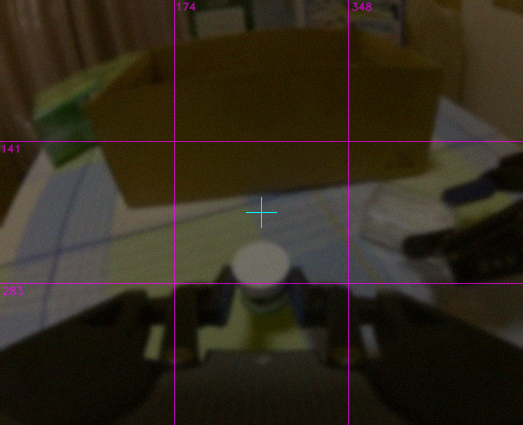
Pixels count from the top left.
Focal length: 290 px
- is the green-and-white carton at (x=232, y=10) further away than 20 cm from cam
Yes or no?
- Yes
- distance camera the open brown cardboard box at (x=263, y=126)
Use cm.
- The open brown cardboard box at (x=263, y=126) lies at roughly 24.1 cm from the camera.
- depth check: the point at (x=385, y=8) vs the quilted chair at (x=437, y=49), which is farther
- In terms of distance to the camera, between the point at (x=385, y=8) and the quilted chair at (x=437, y=49) the larger belongs to the quilted chair at (x=437, y=49).
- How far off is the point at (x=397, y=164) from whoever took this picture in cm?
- The distance from the camera to the point at (x=397, y=164) is 28.2 cm.
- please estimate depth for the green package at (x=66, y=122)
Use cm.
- The photo places the green package at (x=66, y=122) at a depth of 35.7 cm.
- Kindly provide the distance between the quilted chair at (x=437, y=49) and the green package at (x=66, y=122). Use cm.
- A string stretched from the quilted chair at (x=437, y=49) to the green package at (x=66, y=122) would measure 95.9 cm.
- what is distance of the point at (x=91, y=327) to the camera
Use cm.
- The camera is separated from the point at (x=91, y=327) by 6.5 cm.
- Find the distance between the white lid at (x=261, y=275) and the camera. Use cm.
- Relative to the camera, the white lid at (x=261, y=275) sits at a depth of 14.1 cm.
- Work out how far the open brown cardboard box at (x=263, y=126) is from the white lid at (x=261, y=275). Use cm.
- The estimated distance from the white lid at (x=261, y=275) to the open brown cardboard box at (x=263, y=126) is 14.5 cm.
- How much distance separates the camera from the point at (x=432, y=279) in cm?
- From the lens, the point at (x=432, y=279) is about 20.2 cm away.
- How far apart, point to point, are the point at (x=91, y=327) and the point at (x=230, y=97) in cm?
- The real-world distance between the point at (x=91, y=327) and the point at (x=230, y=97) is approximately 20.0 cm.
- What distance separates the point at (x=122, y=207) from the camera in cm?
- The point at (x=122, y=207) is at a depth of 30.0 cm.
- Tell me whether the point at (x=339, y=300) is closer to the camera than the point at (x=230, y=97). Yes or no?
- Yes
